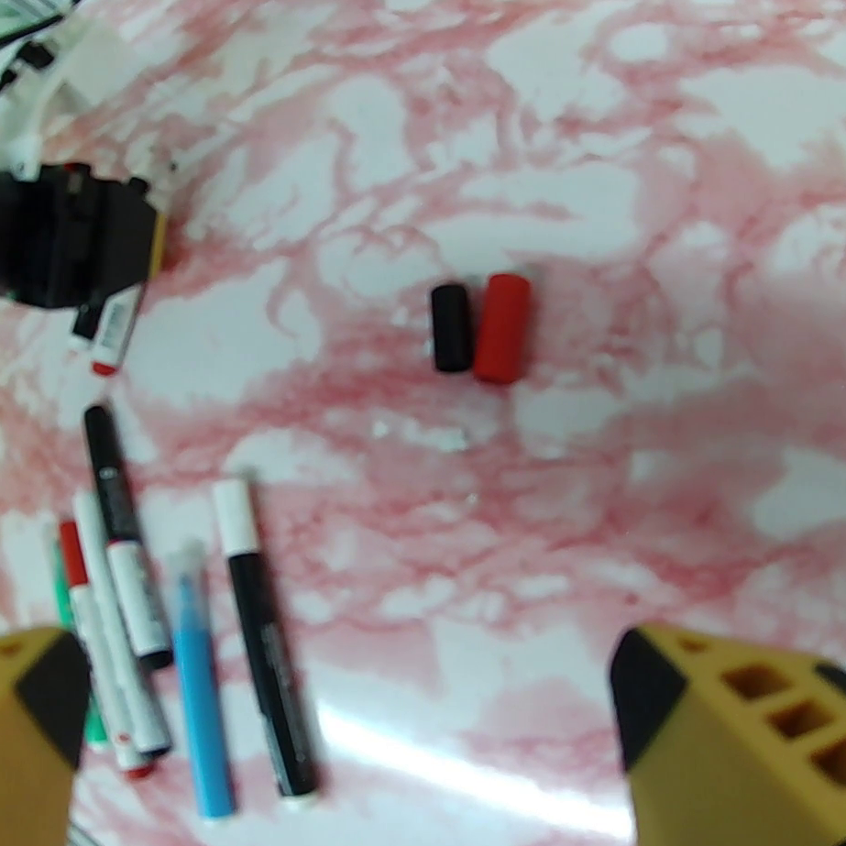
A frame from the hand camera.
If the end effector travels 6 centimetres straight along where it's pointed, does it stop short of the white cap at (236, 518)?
Yes.
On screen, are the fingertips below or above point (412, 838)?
Above.
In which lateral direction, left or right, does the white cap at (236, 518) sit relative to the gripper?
left
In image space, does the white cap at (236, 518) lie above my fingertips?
Yes.
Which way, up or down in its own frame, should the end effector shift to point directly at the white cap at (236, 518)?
Down.
